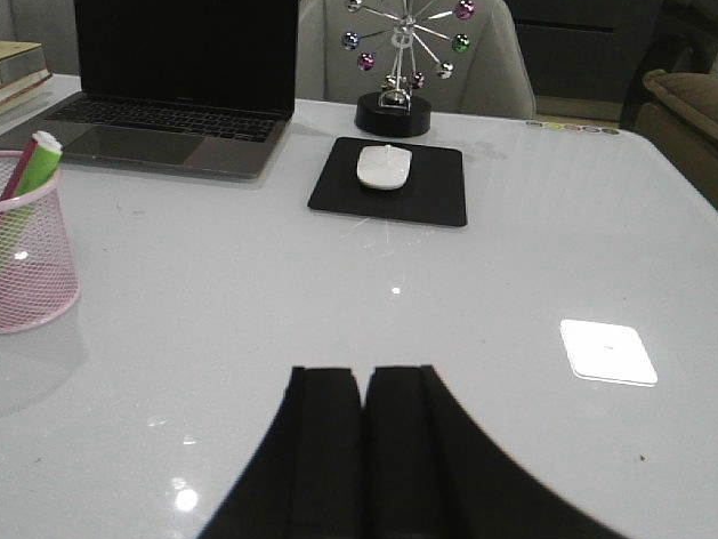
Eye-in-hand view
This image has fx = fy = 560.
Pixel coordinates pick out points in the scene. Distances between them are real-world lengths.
Q: How much is the distance from point x=429, y=304 to point x=369, y=524?
A: I'd say 382 mm.
Q: How do point x=311, y=216 and point x=377, y=130 compare, which is closer to the camera?
A: Point x=311, y=216 is closest.
Q: For this image, determine the depth of point x=369, y=524.
A: It's roughly 77 mm from the lens.
